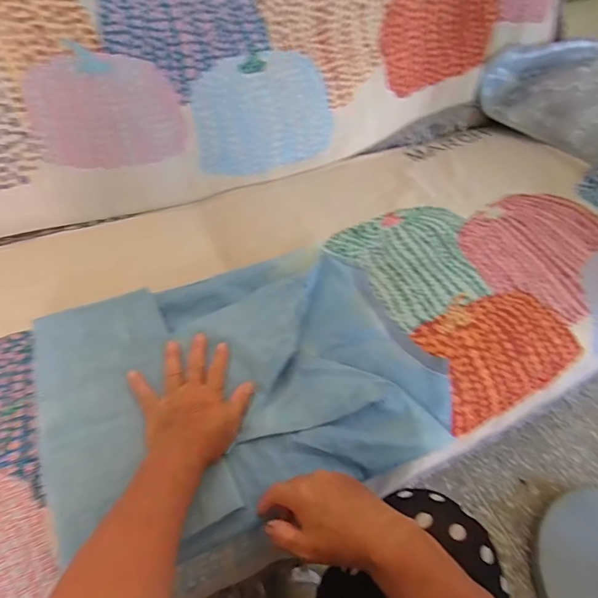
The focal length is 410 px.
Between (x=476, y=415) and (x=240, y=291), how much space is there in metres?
0.36

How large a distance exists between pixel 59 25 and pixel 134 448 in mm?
606

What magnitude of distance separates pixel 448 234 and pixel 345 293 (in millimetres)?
230

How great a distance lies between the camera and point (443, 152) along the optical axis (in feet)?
2.94

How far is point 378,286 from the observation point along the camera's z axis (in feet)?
2.08

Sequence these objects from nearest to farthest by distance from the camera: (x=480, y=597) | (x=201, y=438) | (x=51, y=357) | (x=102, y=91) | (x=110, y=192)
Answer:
(x=480, y=597) → (x=201, y=438) → (x=51, y=357) → (x=102, y=91) → (x=110, y=192)

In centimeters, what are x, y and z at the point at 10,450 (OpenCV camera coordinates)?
(-30.7, 16.1, 43.7)

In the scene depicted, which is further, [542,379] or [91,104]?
[91,104]

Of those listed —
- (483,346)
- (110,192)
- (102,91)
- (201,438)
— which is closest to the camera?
(201,438)

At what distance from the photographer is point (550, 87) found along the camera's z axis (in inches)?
35.98

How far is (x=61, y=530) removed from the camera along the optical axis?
1.280 ft

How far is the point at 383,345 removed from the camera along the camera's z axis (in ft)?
1.79

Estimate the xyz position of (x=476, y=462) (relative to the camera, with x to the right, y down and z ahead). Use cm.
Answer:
(38.7, 35.7, 89.2)

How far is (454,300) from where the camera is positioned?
0.61m

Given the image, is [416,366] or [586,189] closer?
[416,366]

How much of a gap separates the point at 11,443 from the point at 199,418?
20.2 cm

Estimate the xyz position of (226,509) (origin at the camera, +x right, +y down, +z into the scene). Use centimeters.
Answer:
(-7.5, 21.8, 42.3)

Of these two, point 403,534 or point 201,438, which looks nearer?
point 403,534

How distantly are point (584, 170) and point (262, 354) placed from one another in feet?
2.40

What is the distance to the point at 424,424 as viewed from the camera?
501mm

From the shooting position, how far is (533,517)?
832 millimetres

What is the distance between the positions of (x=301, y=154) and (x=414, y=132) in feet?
0.92

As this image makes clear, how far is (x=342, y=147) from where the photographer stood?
86.9cm
